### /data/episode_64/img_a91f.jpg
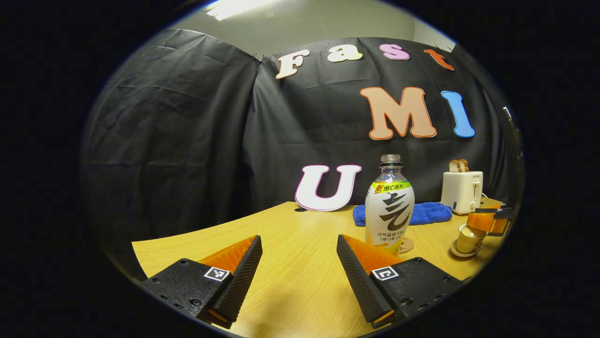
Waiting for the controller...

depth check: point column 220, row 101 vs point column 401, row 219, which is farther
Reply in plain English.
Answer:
The farther one is point column 220, row 101.
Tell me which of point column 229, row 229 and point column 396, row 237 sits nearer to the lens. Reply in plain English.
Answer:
Pretty sure it's point column 396, row 237.
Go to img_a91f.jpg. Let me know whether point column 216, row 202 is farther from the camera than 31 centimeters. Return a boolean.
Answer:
True
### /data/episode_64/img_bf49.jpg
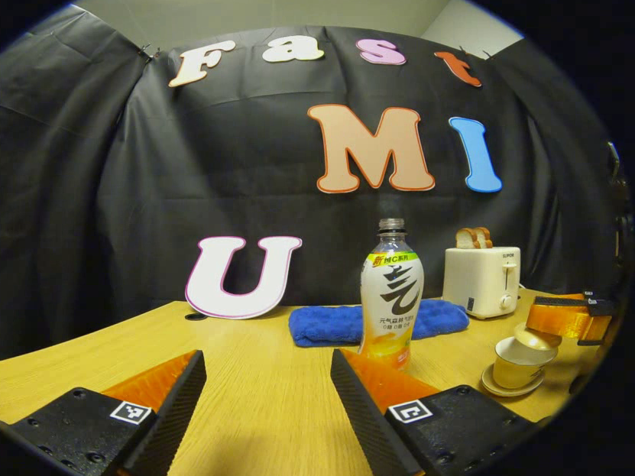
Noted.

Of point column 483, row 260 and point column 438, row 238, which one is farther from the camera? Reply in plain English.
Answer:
The farther one is point column 438, row 238.
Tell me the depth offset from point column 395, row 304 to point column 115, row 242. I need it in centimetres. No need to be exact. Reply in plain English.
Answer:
About 38 centimeters.
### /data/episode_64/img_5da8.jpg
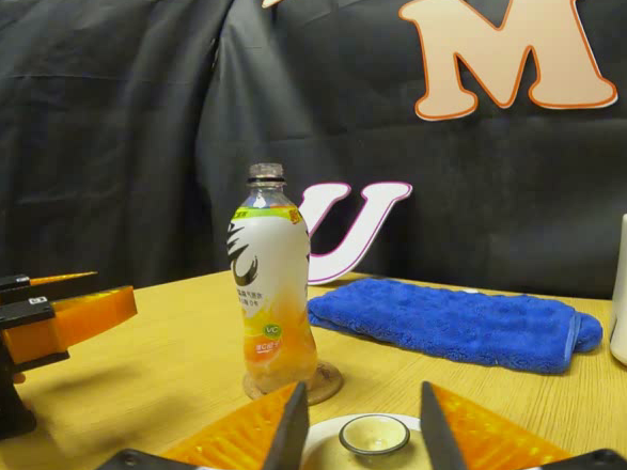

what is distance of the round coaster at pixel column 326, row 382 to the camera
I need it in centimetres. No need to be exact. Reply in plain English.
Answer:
30 centimeters from the camera.
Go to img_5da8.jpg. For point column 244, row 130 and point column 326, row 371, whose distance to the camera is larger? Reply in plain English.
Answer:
Point column 244, row 130, it's more distant.
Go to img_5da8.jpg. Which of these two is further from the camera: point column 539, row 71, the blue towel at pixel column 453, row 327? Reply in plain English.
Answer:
Farther: point column 539, row 71
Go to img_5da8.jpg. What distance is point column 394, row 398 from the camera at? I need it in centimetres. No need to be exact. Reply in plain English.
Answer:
It's 27 centimeters away.
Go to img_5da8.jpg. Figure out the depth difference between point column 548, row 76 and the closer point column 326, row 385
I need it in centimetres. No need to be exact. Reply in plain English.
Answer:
Around 13 centimeters deeper.
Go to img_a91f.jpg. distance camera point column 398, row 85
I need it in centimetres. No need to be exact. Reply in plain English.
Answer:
Depth: 56 centimeters.
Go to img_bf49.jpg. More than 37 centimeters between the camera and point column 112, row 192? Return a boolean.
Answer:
True
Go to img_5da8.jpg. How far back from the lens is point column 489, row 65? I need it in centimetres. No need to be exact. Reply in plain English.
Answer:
The depth is 49 centimeters.
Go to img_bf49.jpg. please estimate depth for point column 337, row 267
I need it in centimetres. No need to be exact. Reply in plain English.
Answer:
It's 75 centimeters away.
